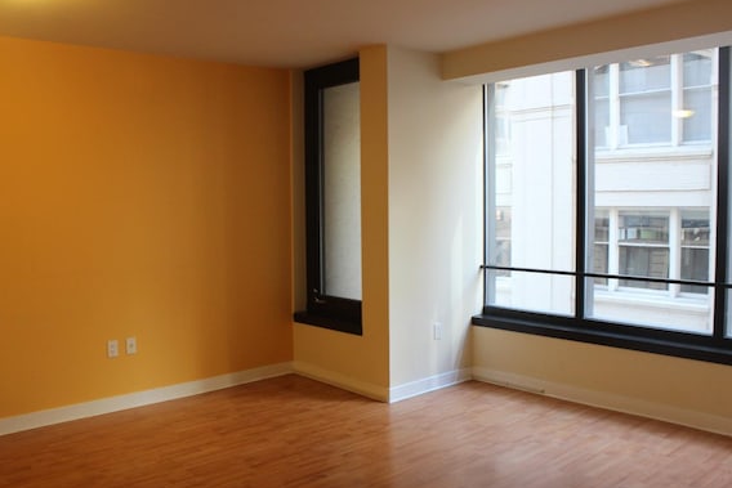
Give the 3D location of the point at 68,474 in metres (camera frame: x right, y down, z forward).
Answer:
(-1.54, 1.20, 3.62)

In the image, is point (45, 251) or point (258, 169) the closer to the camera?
point (45, 251)

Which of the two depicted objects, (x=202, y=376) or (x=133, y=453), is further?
(x=202, y=376)

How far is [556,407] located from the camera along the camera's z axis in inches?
181

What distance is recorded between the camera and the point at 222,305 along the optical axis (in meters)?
5.24

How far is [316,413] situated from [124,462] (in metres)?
1.26

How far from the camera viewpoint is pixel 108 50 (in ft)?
15.1

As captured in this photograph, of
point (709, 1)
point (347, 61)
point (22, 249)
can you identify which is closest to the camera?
point (709, 1)

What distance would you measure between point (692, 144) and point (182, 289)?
3.56 meters

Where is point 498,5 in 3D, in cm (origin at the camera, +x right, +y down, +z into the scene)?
(70, -127, 371)

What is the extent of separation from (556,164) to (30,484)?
3.90 m

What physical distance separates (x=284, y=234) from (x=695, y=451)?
10.8 ft

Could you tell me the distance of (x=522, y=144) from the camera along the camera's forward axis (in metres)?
5.31

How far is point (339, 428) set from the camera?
425cm

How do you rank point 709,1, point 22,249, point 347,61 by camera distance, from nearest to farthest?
point 709,1, point 22,249, point 347,61

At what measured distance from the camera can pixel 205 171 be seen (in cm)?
510

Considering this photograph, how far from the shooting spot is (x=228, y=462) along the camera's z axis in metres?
3.72

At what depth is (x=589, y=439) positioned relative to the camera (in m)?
3.95

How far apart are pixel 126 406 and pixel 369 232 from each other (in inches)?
80.0

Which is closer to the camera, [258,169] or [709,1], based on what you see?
[709,1]

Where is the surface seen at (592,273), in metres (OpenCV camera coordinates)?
(1.58, 0.21, 4.81)

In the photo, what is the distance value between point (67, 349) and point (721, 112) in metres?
4.31

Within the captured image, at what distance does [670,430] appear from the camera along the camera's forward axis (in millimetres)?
4089
